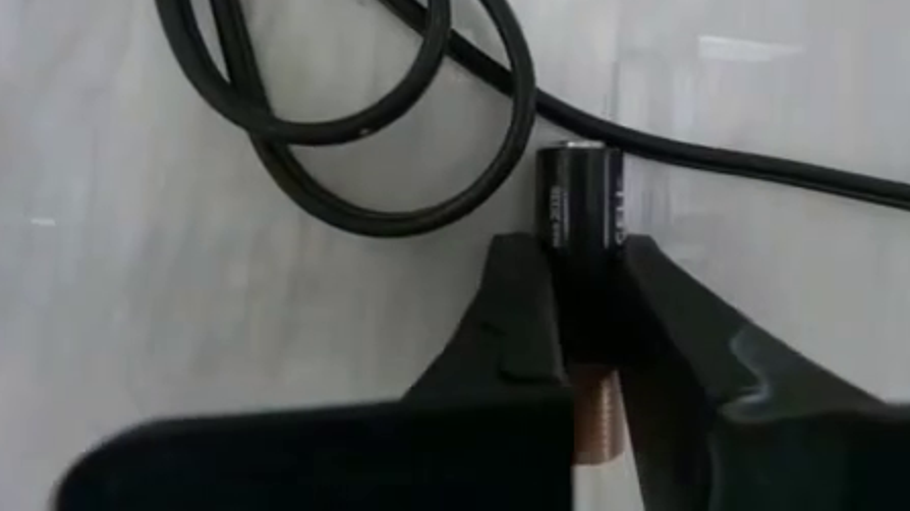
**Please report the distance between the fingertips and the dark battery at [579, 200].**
0.9 inches

